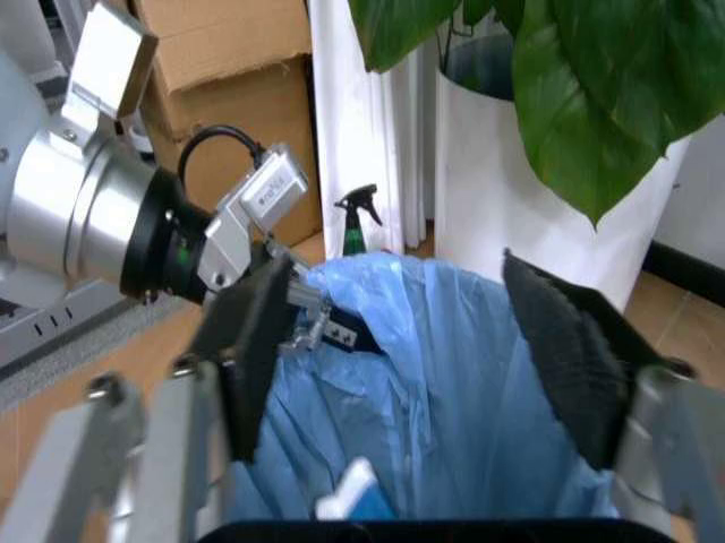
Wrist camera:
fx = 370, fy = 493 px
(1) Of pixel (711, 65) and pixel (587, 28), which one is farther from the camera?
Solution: Pixel (587, 28).
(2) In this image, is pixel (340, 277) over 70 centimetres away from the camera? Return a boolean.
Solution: False
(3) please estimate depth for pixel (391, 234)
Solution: Roughly 89.1 centimetres.
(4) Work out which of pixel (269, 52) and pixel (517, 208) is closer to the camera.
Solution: Pixel (517, 208).
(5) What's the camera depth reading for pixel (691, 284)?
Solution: Roughly 81.3 centimetres.
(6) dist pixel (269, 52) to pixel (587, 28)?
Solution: Roughly 64.2 centimetres.
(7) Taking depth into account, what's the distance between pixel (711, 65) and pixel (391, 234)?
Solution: Roughly 64.8 centimetres.
